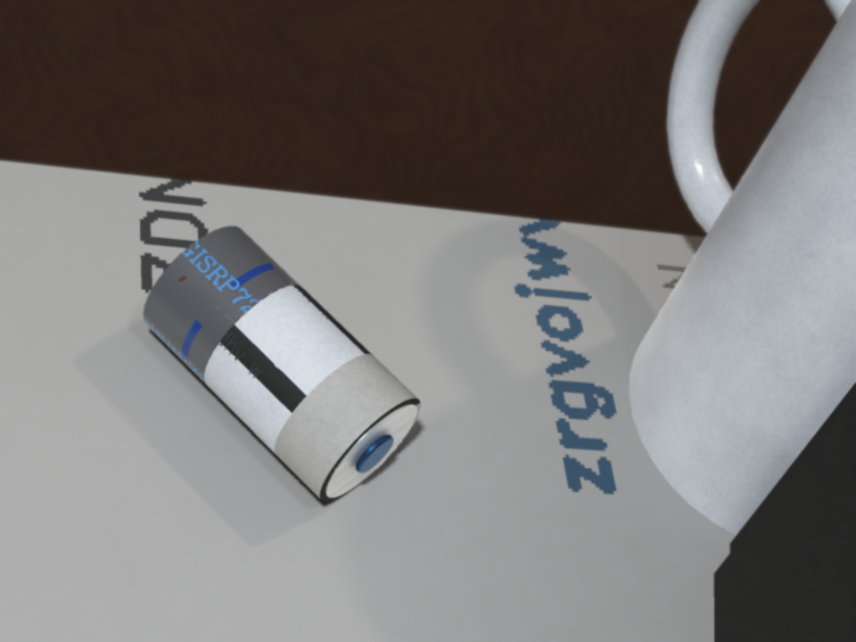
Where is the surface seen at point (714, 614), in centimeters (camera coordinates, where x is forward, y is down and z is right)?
(35.3, 5.7, 5.6)

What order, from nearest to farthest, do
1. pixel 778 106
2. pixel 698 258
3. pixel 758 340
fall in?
pixel 758 340, pixel 698 258, pixel 778 106

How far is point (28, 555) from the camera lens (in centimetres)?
31.9

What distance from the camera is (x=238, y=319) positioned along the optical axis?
0.334 meters

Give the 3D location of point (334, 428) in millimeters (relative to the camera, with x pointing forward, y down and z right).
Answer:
(327, 19, -17)

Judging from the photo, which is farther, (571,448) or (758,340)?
(571,448)

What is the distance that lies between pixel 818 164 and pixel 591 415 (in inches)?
3.33

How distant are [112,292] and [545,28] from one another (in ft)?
1.158

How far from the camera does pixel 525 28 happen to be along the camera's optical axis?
679 mm

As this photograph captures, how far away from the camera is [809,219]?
1.043ft

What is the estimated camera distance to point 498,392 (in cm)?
37.3

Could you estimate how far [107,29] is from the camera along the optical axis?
0.656 meters

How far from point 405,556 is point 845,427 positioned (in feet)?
0.279

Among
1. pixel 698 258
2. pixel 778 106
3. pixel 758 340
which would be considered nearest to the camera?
pixel 758 340

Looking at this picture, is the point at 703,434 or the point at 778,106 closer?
the point at 703,434

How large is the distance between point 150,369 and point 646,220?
1.486 feet

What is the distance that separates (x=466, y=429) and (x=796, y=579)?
0.252 ft

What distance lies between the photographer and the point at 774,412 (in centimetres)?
34.2

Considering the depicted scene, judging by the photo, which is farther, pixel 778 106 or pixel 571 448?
pixel 778 106

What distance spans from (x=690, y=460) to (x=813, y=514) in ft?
0.157

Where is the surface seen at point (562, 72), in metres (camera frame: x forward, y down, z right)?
(0.700, -0.096, 0.052)

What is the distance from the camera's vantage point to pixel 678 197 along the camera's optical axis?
0.766 m

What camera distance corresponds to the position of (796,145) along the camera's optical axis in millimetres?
321
